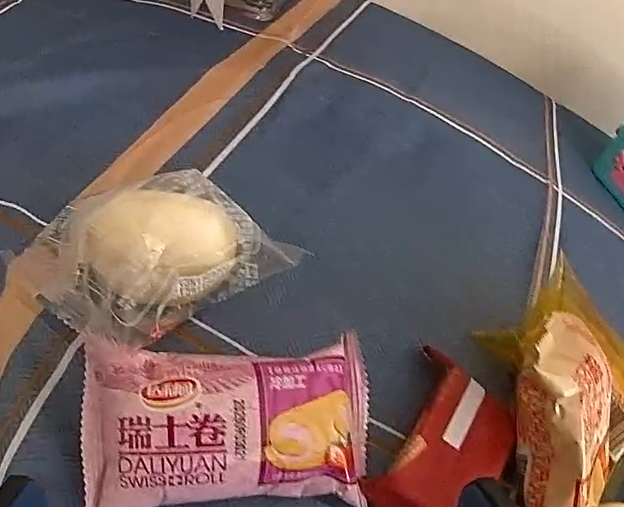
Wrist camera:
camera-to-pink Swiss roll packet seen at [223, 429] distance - 0.145 m
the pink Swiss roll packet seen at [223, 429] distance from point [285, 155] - 0.166 m
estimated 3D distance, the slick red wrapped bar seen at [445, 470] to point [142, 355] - 0.115 m
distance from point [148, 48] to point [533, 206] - 0.271 m
